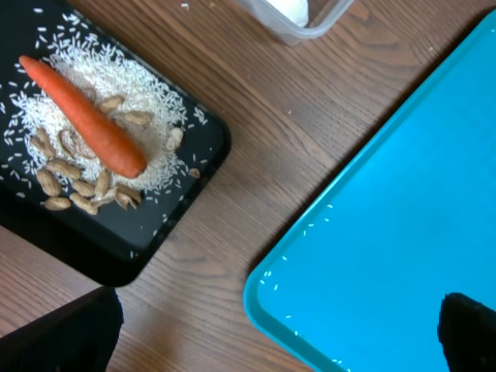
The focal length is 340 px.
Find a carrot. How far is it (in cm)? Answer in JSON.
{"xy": [118, 151], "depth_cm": 27.8}
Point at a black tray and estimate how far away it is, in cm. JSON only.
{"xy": [106, 244], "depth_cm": 32.8}
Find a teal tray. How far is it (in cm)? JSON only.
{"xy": [462, 210], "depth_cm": 35.3}
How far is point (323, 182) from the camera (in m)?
0.337
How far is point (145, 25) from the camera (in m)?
0.292
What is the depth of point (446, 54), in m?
0.320
